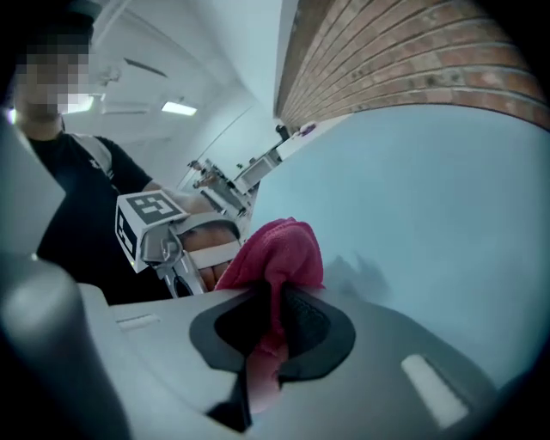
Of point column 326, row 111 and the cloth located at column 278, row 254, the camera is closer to the cloth located at column 278, row 254.
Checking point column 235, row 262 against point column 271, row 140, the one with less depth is point column 235, row 262.
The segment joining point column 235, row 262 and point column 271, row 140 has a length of 14ft.
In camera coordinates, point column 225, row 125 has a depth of 11ft.
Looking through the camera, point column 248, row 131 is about 11ft away.
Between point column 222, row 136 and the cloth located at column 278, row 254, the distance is 15ft.
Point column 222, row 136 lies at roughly 11ft from the camera.
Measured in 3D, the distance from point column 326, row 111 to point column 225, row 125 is 12ft.
